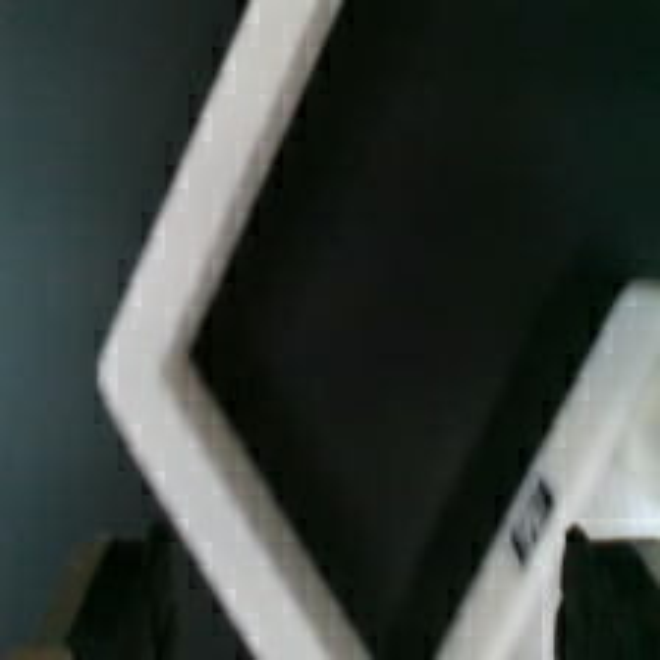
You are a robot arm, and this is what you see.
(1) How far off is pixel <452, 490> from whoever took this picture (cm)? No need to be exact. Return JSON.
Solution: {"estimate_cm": 22}
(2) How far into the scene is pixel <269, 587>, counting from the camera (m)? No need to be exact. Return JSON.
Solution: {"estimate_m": 0.20}
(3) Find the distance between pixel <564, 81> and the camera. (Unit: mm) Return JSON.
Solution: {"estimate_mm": 202}
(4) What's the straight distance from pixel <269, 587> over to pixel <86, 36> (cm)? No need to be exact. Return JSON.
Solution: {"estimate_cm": 17}
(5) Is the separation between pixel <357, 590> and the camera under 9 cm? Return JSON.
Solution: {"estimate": false}
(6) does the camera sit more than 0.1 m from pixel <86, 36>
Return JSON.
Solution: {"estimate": true}
